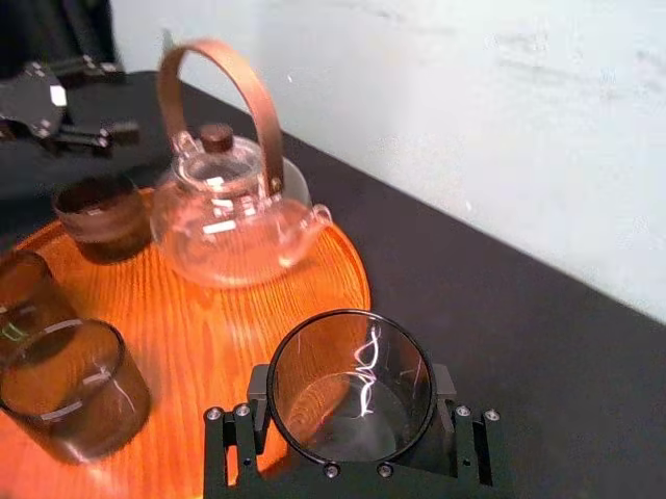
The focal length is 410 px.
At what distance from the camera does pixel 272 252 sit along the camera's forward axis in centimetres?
33.1

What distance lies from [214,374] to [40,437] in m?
0.105

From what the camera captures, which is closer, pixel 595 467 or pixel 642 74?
pixel 595 467

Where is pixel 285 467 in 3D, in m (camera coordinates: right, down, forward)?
(-0.030, 0.126, 0.243)

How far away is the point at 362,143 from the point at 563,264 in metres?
0.264

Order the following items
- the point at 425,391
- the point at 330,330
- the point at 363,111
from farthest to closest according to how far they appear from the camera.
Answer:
the point at 363,111, the point at 330,330, the point at 425,391

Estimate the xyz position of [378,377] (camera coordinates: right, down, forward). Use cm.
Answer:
(2.1, 6.1, 20.5)

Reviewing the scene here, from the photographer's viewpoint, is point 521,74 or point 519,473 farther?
point 521,74

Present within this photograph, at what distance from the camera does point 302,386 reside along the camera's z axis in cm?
19.9

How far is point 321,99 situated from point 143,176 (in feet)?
0.799

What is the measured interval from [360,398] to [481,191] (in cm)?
29.1

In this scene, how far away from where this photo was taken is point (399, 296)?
35.8cm

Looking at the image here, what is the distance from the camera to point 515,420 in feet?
0.896

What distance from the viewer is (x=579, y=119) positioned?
1.060 ft

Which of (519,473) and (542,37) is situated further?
(542,37)

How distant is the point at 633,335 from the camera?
328mm

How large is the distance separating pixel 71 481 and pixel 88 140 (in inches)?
9.87

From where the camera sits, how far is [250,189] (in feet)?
1.056

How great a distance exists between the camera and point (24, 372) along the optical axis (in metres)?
0.241

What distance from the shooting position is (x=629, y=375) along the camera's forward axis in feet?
0.984

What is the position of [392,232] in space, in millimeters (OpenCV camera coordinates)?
(59, -24, 427)

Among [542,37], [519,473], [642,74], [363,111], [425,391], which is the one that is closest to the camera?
[425,391]

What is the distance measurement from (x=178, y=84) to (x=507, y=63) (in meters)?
0.275
